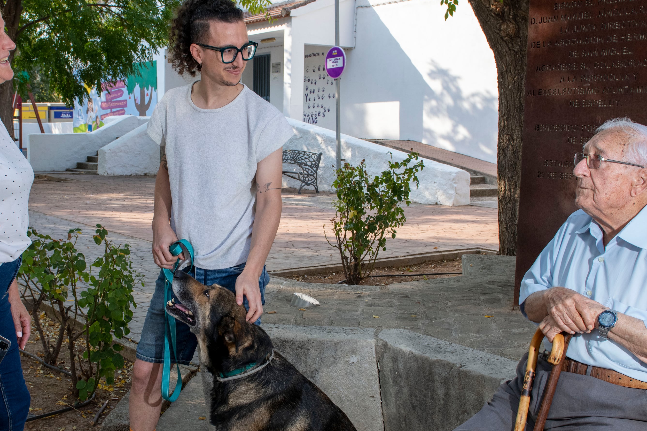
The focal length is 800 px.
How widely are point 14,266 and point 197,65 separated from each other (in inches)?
47.5

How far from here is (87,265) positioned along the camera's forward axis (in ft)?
25.0

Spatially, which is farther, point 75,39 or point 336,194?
point 75,39

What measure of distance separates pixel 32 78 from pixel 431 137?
11948 millimetres

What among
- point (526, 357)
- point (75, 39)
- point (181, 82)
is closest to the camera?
point (526, 357)

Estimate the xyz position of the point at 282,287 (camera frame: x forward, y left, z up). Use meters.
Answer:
(5.95, 0.31, -0.54)

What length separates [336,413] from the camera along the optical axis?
11.0 feet

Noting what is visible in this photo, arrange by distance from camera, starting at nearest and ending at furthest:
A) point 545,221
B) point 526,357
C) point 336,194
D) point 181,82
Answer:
point 526,357 → point 545,221 → point 336,194 → point 181,82

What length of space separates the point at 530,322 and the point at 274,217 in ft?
8.67

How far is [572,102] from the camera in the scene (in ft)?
17.5

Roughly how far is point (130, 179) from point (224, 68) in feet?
62.3

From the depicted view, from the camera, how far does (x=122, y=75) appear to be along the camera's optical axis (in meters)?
20.6

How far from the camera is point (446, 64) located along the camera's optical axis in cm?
2312

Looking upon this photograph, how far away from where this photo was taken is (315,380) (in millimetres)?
4130

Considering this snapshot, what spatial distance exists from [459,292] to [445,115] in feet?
57.7

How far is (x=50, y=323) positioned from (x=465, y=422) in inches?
173

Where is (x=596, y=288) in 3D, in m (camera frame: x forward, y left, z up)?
(2.81, -0.91, -0.25)

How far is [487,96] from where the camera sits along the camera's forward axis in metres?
22.3

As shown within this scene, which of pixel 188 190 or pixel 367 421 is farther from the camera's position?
pixel 367 421

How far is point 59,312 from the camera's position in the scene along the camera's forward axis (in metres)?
5.38

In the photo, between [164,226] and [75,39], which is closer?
[164,226]

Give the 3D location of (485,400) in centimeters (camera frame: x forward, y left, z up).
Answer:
(349, -68, -80)

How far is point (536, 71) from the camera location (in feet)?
18.1
